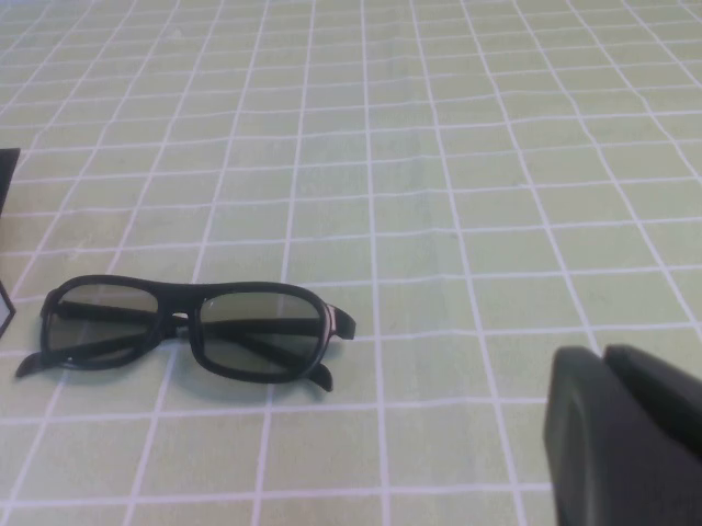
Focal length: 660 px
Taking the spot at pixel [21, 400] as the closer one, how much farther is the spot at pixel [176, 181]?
133 mm

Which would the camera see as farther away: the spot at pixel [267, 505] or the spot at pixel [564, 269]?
the spot at pixel [564, 269]

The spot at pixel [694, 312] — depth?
320 mm

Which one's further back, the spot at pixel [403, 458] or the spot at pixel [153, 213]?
the spot at pixel [153, 213]

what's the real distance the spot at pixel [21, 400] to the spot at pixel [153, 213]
148 mm

